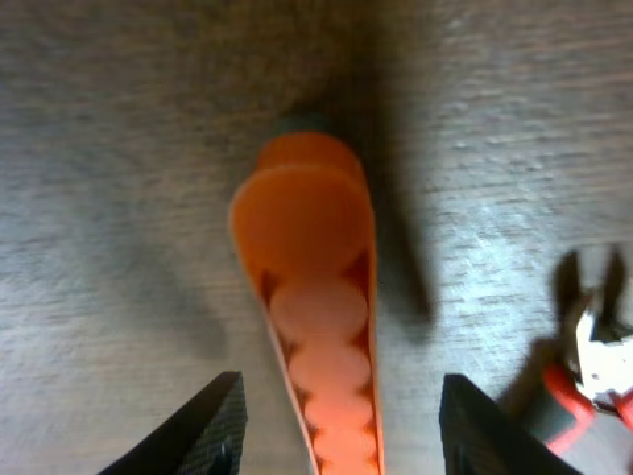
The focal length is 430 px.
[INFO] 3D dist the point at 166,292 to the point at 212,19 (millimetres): 55
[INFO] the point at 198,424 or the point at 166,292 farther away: point at 166,292
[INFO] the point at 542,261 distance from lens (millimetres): 86
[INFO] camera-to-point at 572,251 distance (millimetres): 85
